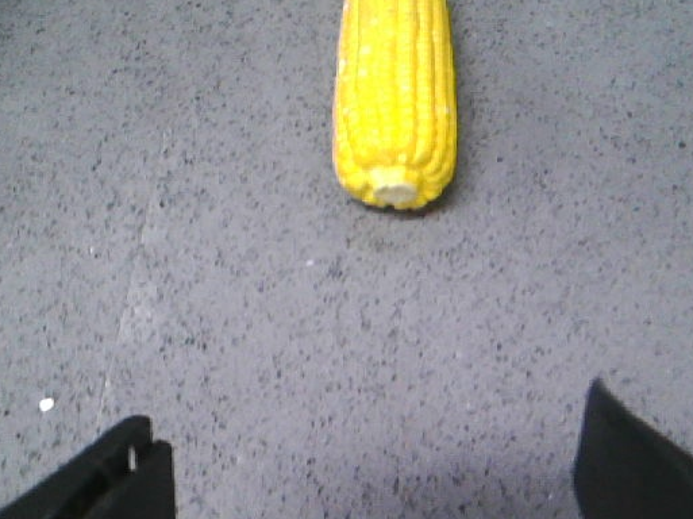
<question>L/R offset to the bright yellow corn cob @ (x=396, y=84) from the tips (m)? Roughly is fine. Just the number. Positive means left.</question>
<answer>-0.01</answer>
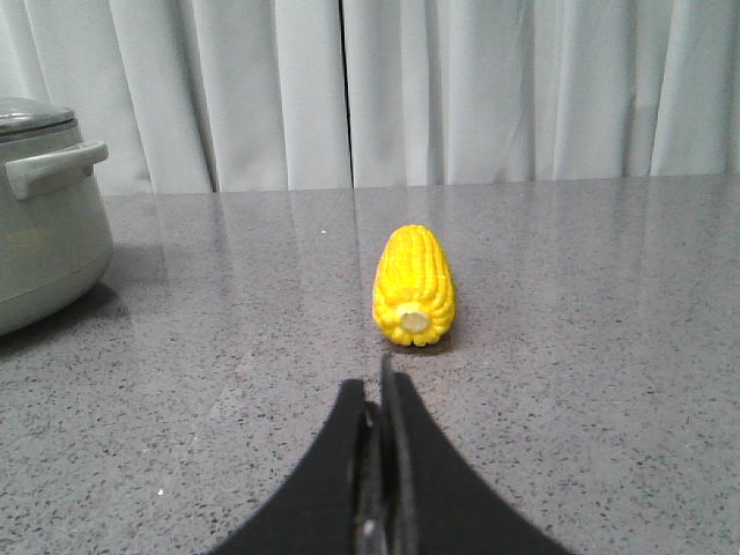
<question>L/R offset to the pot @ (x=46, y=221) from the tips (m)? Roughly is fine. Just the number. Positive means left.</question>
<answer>0.22</answer>
